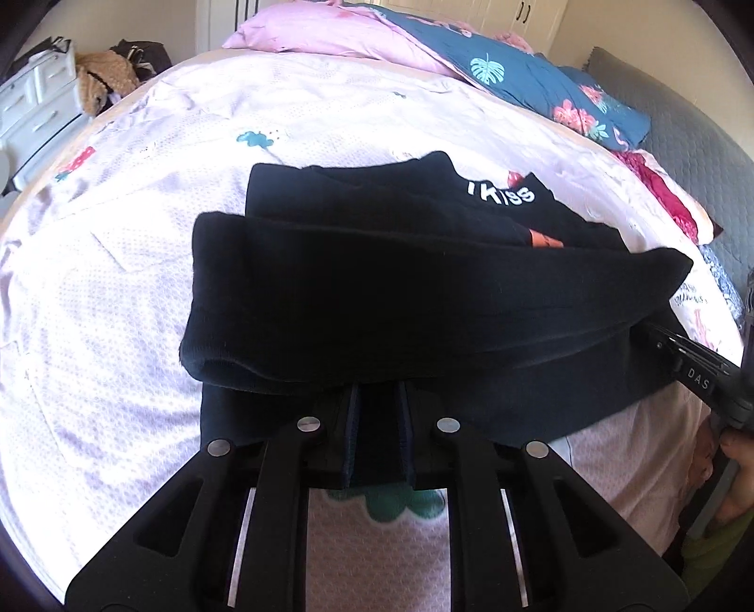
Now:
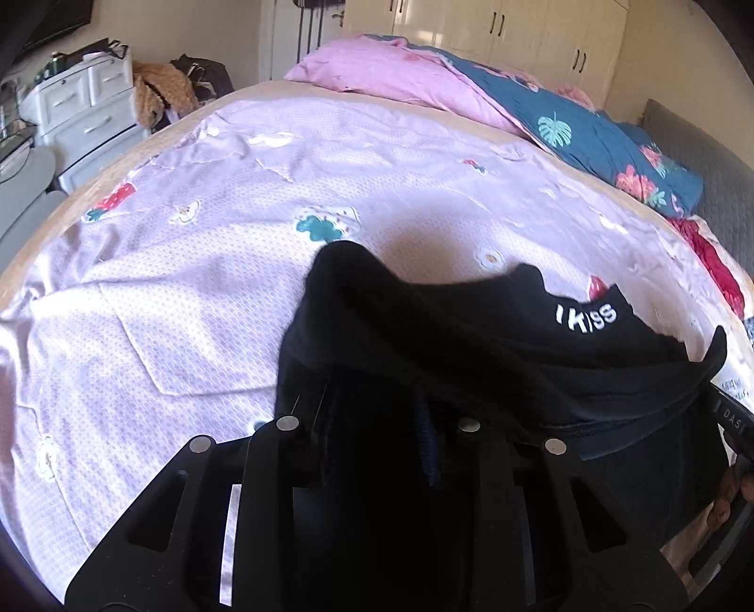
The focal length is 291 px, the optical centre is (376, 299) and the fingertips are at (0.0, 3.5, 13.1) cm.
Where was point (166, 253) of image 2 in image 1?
[130, 179]
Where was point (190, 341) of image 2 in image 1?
[152, 229]
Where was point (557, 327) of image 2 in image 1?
[470, 199]
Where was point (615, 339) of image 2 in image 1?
[537, 218]
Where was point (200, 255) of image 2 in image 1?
[158, 174]
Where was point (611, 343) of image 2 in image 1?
[533, 222]
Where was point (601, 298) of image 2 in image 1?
[518, 184]
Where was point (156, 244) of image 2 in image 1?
[121, 176]
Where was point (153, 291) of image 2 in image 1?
[120, 205]
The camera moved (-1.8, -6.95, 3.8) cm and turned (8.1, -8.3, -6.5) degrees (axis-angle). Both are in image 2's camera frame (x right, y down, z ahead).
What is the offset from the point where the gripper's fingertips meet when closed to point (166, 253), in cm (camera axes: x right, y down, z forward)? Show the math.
In image 1: (130, 179)
Lens distortion: too large to triangulate
Depth ~ 18.3 cm
Right of the camera ~ -16.6 cm
Down from the camera ~ -3.7 cm
From the fingertips = (right, down, depth) - fingertips = (-16.6, -3.7, 18.3) - (0.0, 3.5, 13.1) = (-16.6, -7.2, 5.2) cm
If I closed now, would that point be between the fingertips? no
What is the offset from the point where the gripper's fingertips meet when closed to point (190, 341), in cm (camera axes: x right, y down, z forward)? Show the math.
In image 1: (152, 229)
Lens distortion: too large to triangulate
Depth ~ 15.3 cm
Right of the camera ~ -11.6 cm
Down from the camera ~ 2.6 cm
From the fingertips = (right, down, depth) - fingertips = (-11.6, 2.6, 15.3) - (0.0, 3.5, 13.1) = (-11.6, -0.9, 2.2) cm
If I closed now, would that point be between the fingertips? no
